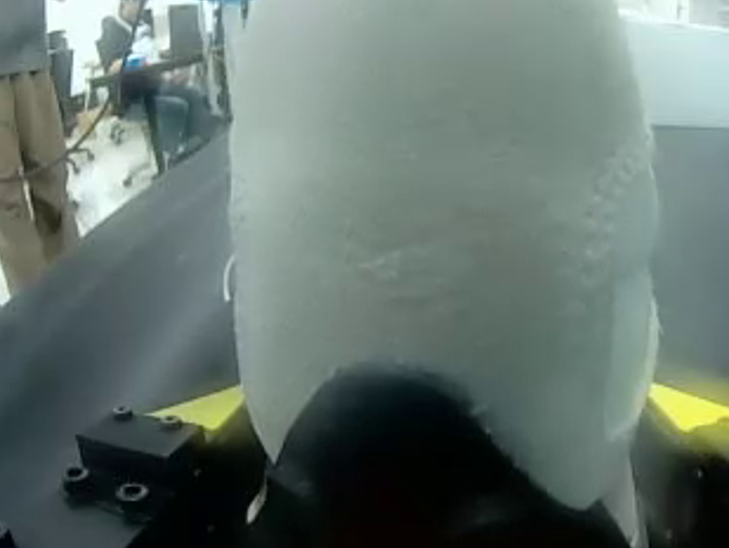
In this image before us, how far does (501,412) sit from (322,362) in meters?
0.024

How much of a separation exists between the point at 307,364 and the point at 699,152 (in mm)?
382

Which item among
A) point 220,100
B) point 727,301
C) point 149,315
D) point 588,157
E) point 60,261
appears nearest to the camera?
point 588,157

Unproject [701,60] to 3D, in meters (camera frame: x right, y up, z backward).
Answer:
(0.305, 0.193, -0.349)

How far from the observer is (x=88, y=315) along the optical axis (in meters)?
0.201

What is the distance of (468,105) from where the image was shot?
54 mm

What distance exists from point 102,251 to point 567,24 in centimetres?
27.2

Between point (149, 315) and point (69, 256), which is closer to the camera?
point (149, 315)

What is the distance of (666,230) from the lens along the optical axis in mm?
214

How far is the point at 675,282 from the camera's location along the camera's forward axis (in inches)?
6.90

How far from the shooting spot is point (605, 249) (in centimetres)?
5.7

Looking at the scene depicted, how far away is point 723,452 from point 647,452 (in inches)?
0.79

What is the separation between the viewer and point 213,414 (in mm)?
93

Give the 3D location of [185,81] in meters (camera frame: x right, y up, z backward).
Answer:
(-0.948, 0.934, -2.295)

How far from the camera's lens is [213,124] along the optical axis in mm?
2043

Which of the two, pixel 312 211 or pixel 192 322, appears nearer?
pixel 312 211

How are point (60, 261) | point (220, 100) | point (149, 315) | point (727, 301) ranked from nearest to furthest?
point (727, 301), point (149, 315), point (60, 261), point (220, 100)

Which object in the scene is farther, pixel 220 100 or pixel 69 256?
pixel 220 100

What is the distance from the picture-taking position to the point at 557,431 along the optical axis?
0.209 feet

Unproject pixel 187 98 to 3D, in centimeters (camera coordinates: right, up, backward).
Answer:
(-91.9, 84.2, -229.1)

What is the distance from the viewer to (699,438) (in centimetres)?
6.7

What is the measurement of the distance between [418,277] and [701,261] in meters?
0.190
